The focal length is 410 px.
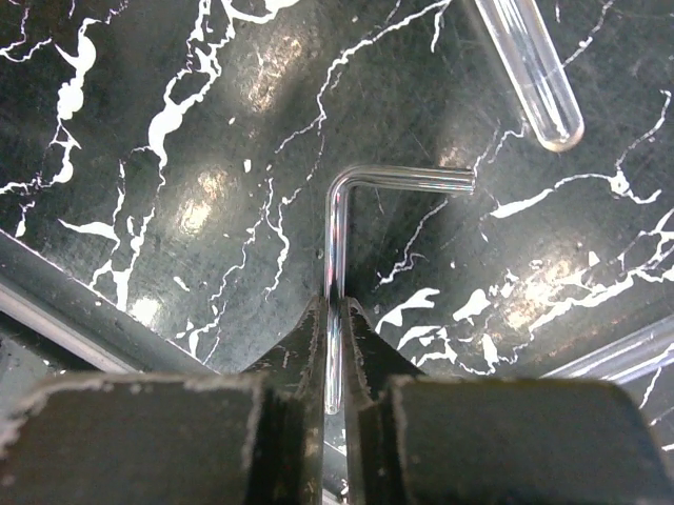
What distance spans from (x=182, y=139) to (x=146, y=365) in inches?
4.19

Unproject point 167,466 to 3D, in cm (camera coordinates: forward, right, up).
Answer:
(3.1, -1.3, -1.6)

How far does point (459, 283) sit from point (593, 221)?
47mm

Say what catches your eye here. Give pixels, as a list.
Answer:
- bent glass tube (339, 210)

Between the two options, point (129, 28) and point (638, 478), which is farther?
point (129, 28)

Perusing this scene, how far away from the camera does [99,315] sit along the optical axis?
0.175 meters

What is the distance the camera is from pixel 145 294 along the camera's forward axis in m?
0.163

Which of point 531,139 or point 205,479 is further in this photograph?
point 531,139

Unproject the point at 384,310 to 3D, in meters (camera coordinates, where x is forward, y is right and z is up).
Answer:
(0.153, 0.016, -0.020)

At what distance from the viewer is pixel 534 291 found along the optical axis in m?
0.144

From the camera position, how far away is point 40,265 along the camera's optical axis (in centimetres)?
16.6

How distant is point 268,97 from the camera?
132 millimetres

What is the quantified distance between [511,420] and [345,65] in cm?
11.9

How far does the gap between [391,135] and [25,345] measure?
0.178m

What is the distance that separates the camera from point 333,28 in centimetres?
12.3

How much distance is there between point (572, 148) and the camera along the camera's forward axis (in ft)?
0.416

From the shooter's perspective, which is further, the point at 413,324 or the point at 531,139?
the point at 413,324

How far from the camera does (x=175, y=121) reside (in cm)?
13.8
